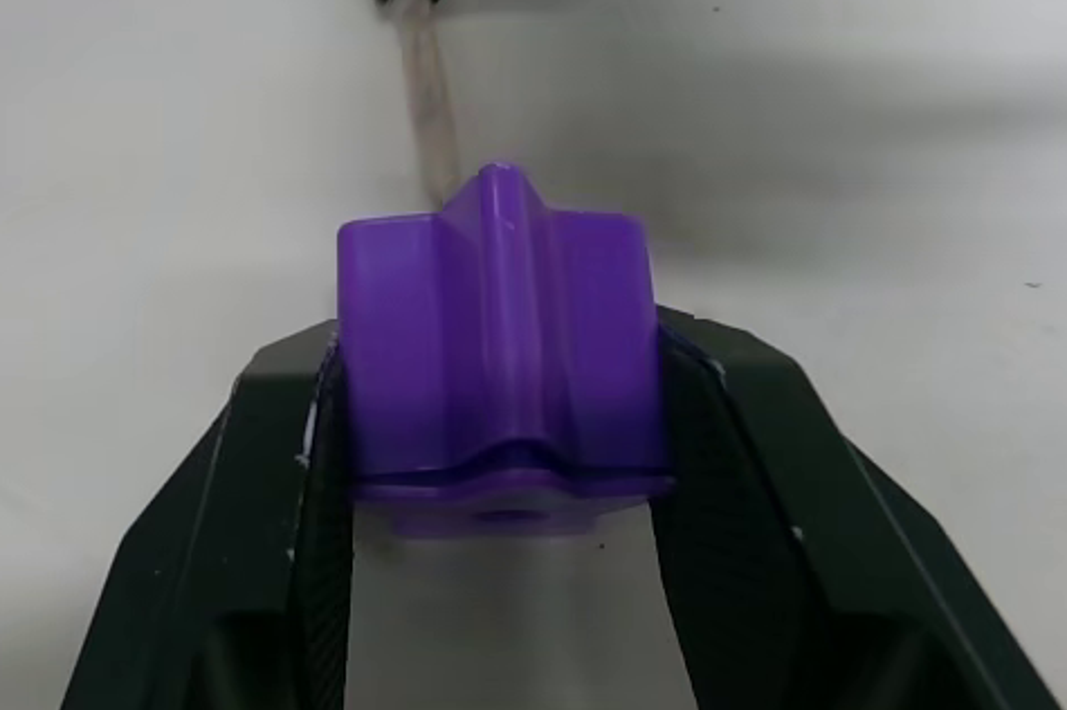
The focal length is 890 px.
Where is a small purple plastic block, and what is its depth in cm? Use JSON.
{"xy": [499, 315], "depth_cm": 7.8}
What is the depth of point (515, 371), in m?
0.077
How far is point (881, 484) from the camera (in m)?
0.066
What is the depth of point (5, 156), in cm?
11.7
